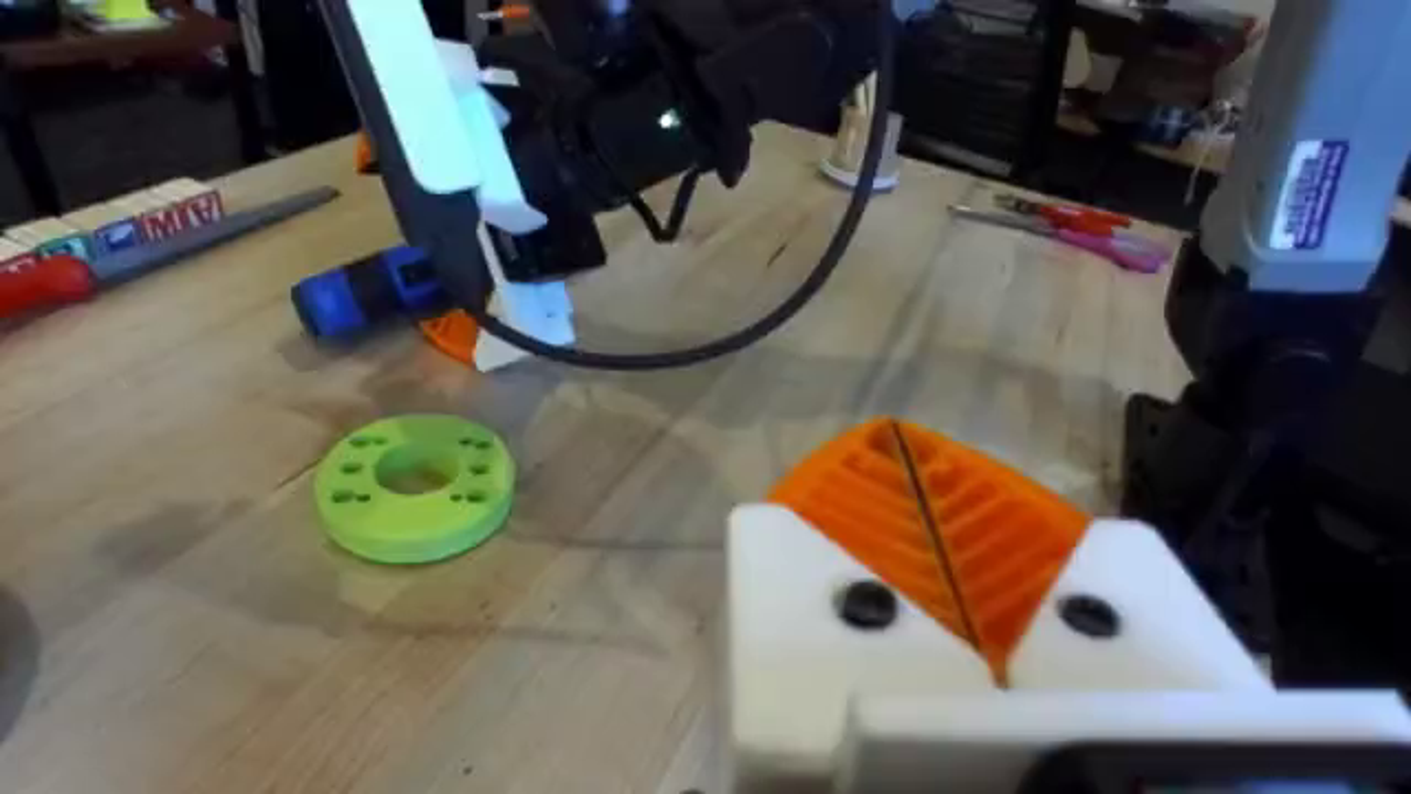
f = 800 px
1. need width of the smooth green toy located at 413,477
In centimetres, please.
Somewhere near 8.6 centimetres.
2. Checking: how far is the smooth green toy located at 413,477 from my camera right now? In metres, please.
0.396 metres, roughly.
